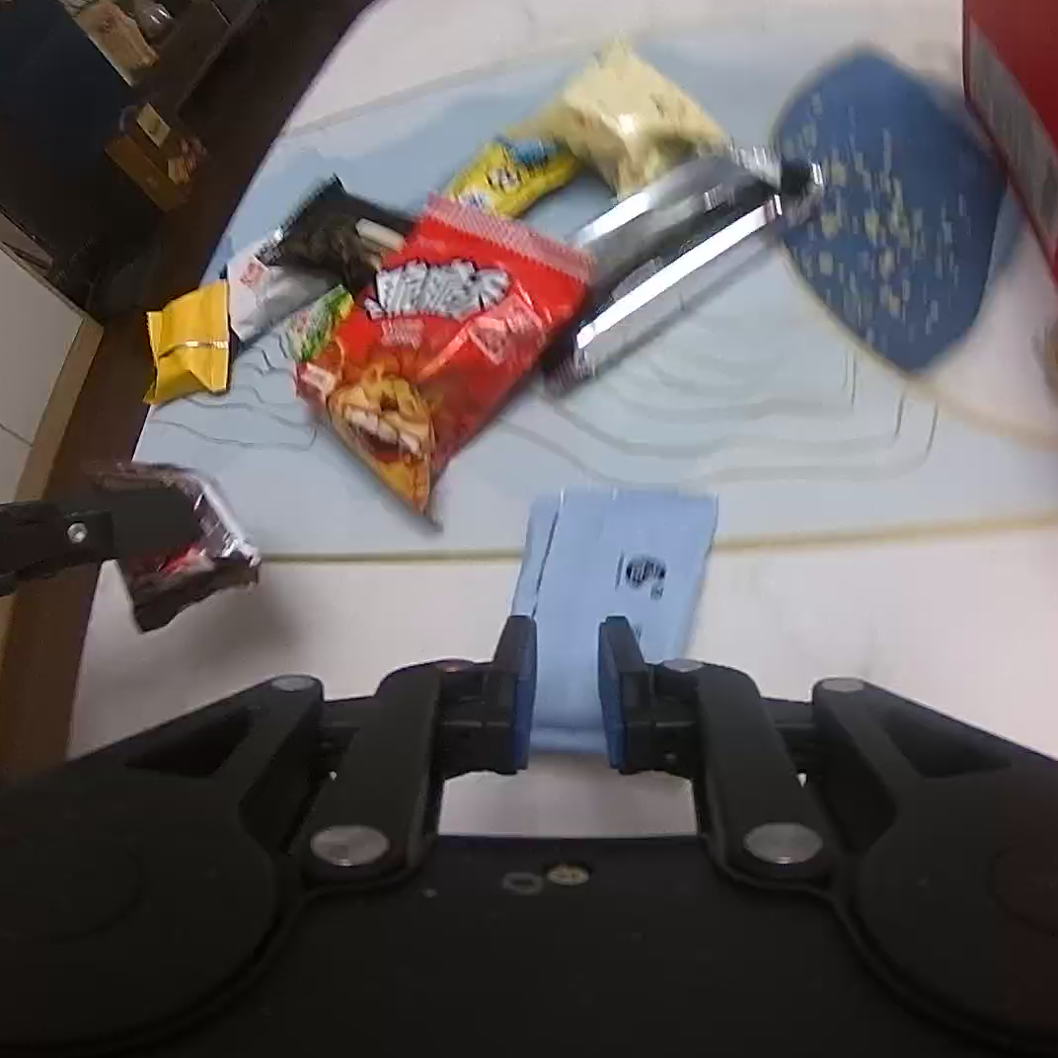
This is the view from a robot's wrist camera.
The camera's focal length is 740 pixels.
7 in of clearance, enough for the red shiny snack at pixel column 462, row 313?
Yep.
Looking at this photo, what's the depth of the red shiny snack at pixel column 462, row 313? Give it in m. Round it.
~0.24 m.
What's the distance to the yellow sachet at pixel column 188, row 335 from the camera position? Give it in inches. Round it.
~13 in.
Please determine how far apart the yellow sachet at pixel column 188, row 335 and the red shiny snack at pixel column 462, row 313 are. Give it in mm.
~171 mm.
